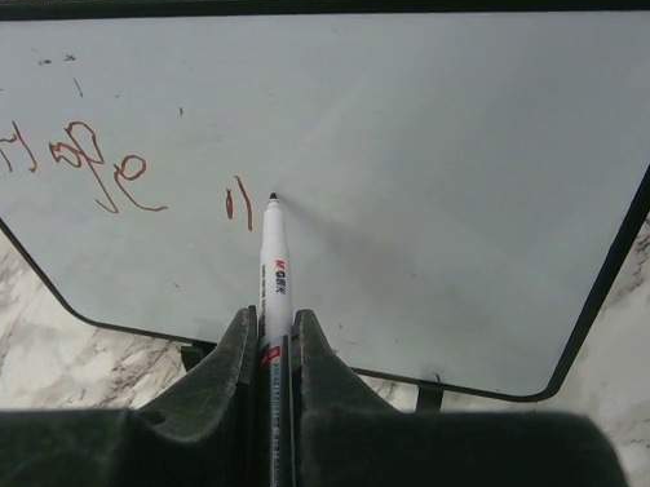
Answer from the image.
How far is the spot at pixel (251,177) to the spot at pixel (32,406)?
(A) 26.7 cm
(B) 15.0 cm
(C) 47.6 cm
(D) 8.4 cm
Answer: (A)
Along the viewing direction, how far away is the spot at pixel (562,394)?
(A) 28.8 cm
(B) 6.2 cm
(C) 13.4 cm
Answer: (A)
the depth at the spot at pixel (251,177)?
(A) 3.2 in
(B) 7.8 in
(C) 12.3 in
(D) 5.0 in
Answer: (B)
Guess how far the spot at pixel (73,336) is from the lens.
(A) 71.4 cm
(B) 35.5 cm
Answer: (B)
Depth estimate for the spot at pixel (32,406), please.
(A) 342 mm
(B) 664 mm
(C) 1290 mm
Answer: (A)
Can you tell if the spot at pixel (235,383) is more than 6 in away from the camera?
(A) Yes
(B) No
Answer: (B)
